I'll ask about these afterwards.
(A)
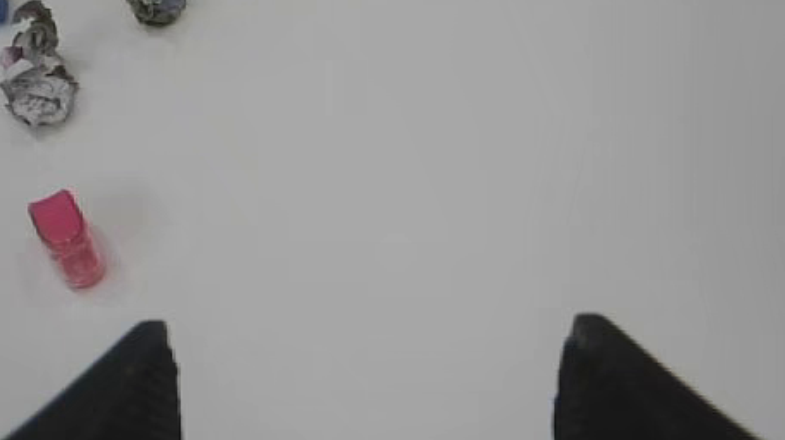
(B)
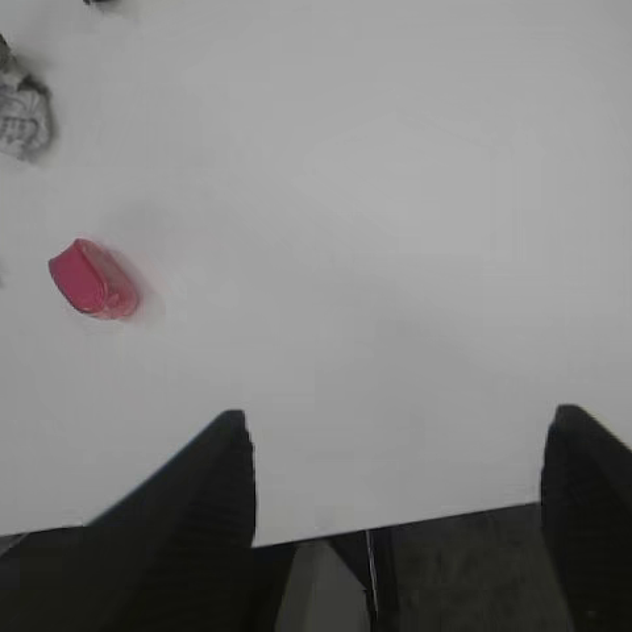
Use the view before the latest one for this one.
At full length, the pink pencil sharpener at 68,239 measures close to 4.3 cm.
